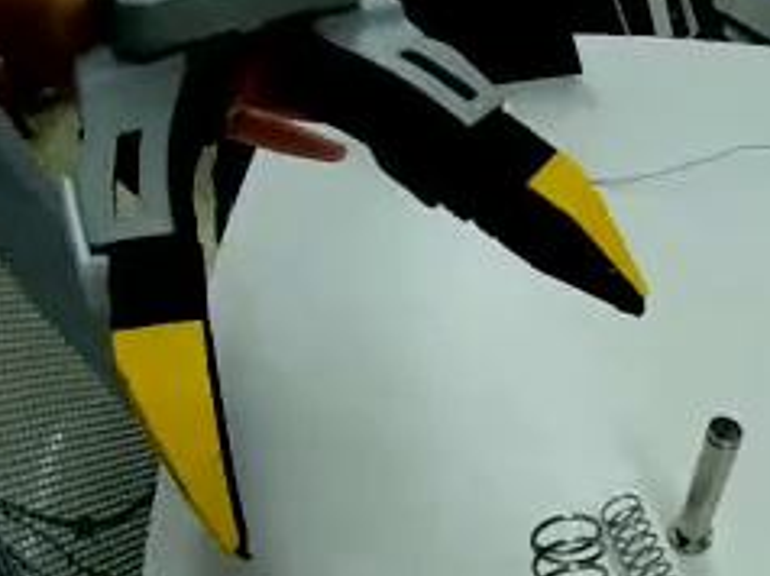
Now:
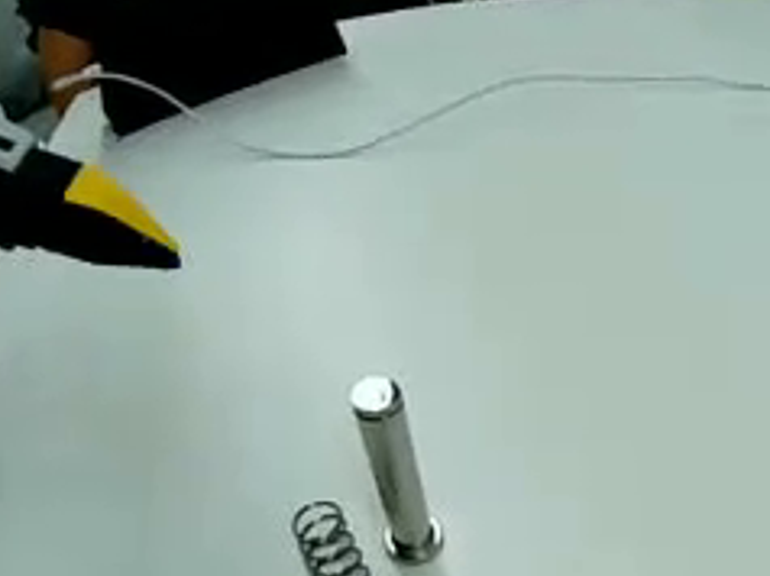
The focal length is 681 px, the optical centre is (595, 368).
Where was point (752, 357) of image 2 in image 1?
out of view
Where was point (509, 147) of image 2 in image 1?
[746, 211]
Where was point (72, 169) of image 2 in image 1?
moved
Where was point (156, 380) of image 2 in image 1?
[449, 361]
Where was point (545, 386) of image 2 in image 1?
out of view
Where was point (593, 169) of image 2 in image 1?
out of view
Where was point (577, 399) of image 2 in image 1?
out of view
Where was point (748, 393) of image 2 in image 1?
out of view
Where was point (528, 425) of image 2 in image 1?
out of view
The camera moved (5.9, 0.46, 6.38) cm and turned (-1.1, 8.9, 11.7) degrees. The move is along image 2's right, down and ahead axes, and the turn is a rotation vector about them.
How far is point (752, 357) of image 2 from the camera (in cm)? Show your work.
Same point in image 1: out of view, so can't triangulate
Depth by eye ≈ 25.2 cm
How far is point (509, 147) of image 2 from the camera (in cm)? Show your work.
Same point in image 1: (746, 211)
Lens distortion: too large to triangulate
Depth by eye ≈ 38.8 cm
